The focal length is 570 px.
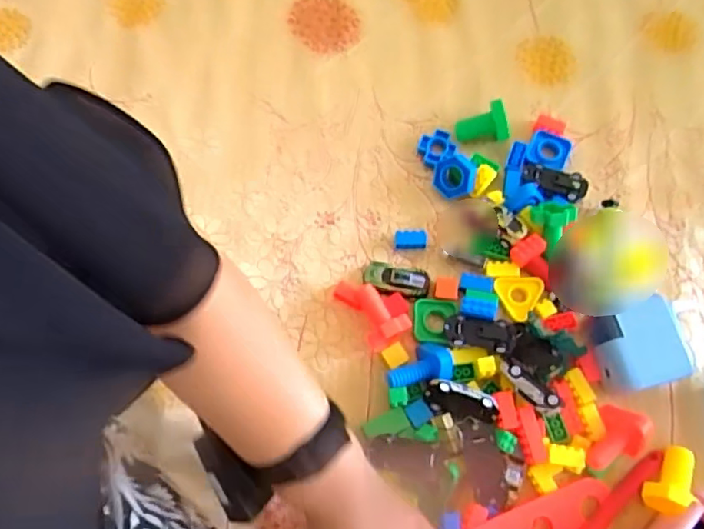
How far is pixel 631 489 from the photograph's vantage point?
19.90 inches

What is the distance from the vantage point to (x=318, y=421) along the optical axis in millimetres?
379

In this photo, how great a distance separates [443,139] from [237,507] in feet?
1.377

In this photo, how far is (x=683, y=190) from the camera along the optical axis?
609mm

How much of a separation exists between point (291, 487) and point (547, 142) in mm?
446

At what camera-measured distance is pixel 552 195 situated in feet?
1.924

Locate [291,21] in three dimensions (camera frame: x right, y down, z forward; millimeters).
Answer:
(-72, -290, 684)

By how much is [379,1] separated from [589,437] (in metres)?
0.549

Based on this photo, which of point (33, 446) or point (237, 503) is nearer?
point (33, 446)

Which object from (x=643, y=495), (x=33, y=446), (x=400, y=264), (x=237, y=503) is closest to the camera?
(x=33, y=446)

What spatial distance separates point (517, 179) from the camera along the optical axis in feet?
2.002

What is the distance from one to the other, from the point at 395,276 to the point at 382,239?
5.5 cm

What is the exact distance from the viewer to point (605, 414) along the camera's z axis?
51.4 cm

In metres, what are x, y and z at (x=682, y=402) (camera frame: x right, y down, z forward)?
(0.311, 0.130, 0.540)

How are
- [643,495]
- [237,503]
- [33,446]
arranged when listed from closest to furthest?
[33,446] < [237,503] < [643,495]

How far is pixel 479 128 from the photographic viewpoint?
625 millimetres

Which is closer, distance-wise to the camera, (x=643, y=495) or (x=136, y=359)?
(x=136, y=359)

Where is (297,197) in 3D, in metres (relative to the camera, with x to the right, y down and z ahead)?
(-0.058, -0.071, 0.610)

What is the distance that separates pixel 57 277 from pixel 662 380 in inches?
19.08

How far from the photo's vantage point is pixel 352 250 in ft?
1.961

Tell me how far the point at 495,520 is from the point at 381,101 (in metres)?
0.442

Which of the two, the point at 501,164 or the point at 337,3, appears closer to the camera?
the point at 501,164

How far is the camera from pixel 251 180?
61.4cm
